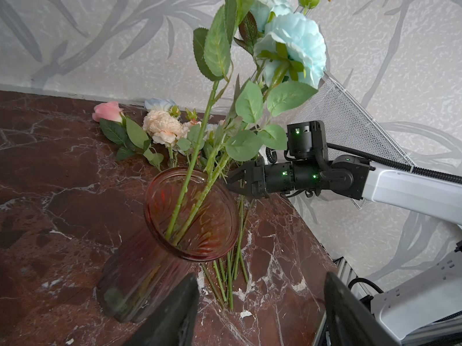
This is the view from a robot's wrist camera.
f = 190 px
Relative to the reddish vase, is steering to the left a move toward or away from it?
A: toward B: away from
A: toward

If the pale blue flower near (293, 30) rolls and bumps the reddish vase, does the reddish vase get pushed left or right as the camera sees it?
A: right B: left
B: left

